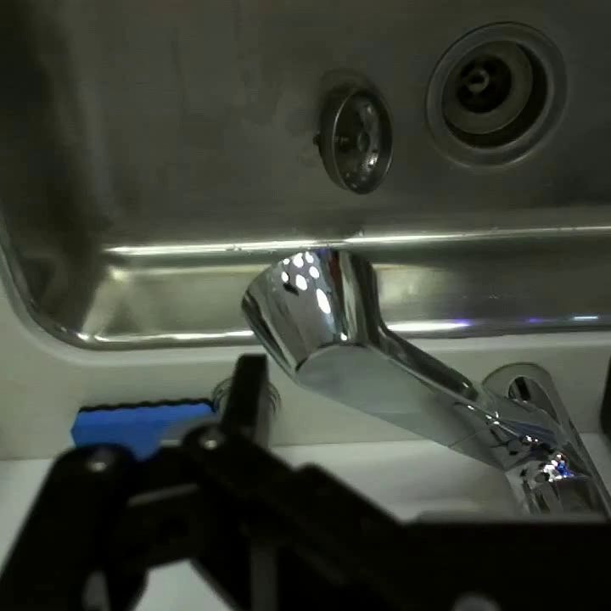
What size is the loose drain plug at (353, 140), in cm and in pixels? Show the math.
Physical span ≈ 8.2 cm
Endpoints: (344, 188), (365, 87)
Apparent span = √((365 − 344)² + (188 − 87)²) = 103 px
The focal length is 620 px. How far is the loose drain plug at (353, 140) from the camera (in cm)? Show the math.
Depth = focal length × physical span ÷ apparent span = 620 × 8.2 ÷ 103 = 49.4 cm
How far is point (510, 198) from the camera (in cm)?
55.2
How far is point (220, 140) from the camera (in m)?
0.519
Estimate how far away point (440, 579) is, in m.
0.074
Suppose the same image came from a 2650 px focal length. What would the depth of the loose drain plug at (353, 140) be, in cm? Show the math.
Depth = focal length × physical span ÷ apparent span = 2650 × 8.2 ÷ 103 = 211.0 cm
